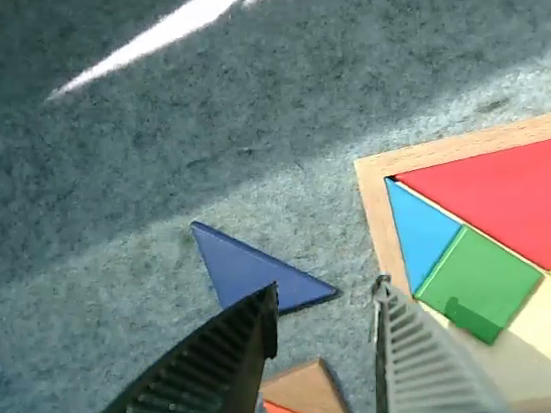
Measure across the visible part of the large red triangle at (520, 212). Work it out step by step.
True size ~ 4.3 cm
Endpoints: (506, 150), (531, 260)
Size in the image = sqrt((531 - 506)**2 + (260 - 150)**2) = 113 px
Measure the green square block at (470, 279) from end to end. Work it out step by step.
True size ~ 3.5 cm
Endpoints: (440, 259), (517, 311)
Size in the image = sqrt((517 - 440)**2 + (311 - 259)**2) = 93 px
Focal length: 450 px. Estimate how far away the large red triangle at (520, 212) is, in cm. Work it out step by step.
Distance = focal length * true size / size in the image = 450 * 4.3 / 113 = 17.1 cm
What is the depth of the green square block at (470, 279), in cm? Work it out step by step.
Distance = focal length * true size / size in the image = 450 * 3.5 / 93 = 16.9 cm
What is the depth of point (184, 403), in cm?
8.6
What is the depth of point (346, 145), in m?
0.19
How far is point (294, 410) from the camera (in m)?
0.19
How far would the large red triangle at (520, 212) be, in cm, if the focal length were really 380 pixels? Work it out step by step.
Distance = focal length * true size / size in the image = 380 * 4.3 / 113 = 14.5 cm
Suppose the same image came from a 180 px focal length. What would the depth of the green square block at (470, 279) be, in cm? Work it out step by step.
Distance = focal length * true size / size in the image = 180 * 3.5 / 93 = 6.8 cm
